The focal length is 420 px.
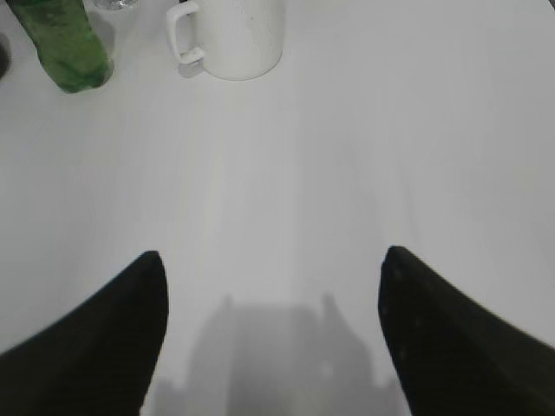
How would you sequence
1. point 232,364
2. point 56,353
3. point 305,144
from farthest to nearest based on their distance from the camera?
point 305,144, point 232,364, point 56,353

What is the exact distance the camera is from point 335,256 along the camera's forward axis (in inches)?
11.90

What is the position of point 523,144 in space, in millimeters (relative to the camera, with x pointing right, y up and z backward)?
(202, 40, -356)

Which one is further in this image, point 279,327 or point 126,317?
point 279,327

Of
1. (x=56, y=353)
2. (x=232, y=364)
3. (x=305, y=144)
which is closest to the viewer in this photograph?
(x=56, y=353)

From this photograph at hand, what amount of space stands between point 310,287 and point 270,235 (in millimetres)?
49

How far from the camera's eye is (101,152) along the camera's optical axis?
366 millimetres

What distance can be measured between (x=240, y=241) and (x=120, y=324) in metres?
0.226

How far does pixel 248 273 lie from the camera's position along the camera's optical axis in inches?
11.67

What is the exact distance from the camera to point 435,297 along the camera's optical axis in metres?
0.088

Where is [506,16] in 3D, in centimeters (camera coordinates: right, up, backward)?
(24.1, 18.7, -45.4)

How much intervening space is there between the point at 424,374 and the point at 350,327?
7.55 inches

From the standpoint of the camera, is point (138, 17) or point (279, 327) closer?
point (279, 327)

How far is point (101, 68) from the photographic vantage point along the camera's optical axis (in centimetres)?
41.3

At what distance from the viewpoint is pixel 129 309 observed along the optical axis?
0.296 ft

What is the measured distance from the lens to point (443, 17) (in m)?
0.457

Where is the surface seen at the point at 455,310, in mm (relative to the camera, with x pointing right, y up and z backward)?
(34, -23, -83)

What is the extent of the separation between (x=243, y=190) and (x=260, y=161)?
0.032 metres

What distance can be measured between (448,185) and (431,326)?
26.9cm

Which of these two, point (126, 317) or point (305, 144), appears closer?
point (126, 317)

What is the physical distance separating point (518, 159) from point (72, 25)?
39.1 centimetres

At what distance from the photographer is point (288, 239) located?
0.310m

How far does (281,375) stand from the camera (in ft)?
0.848
